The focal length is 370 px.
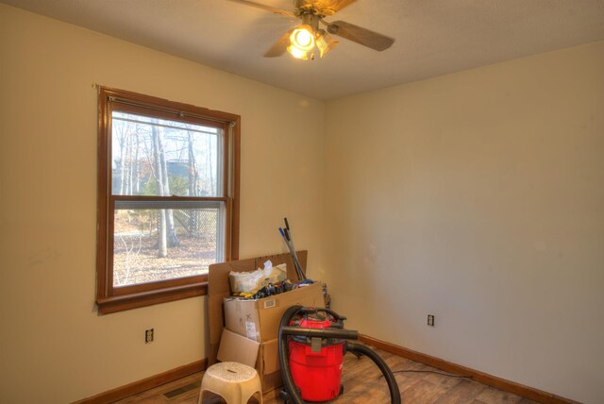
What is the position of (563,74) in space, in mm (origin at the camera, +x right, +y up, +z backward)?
(1836, 897, -2625)

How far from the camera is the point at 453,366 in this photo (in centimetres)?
310

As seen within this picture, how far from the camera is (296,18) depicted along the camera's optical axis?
209cm

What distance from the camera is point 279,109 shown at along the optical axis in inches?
146

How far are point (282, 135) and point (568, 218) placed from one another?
2.48 metres

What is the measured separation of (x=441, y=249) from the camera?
10.6 ft

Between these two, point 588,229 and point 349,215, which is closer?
point 588,229

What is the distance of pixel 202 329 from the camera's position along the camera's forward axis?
10.2 feet

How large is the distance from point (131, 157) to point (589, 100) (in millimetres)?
3210

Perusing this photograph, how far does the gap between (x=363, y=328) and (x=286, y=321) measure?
1380 millimetres

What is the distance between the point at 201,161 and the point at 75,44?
1173 mm

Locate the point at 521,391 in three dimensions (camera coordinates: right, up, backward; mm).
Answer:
(1619, -1396, -2762)

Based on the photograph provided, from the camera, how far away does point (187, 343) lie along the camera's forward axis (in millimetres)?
3014

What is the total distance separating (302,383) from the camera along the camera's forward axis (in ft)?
8.47

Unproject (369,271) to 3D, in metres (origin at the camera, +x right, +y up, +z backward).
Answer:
(0.68, -0.69, -3.75)

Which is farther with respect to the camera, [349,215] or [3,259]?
[349,215]

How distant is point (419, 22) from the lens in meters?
2.27

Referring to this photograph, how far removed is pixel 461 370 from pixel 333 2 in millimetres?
2888

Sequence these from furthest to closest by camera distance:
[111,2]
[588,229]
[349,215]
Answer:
[349,215] > [588,229] > [111,2]

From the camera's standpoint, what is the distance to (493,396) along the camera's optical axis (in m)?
2.75

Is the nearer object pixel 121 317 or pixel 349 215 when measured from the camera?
pixel 121 317

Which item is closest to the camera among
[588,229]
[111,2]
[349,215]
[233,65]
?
[111,2]

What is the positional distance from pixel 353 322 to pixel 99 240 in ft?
8.30
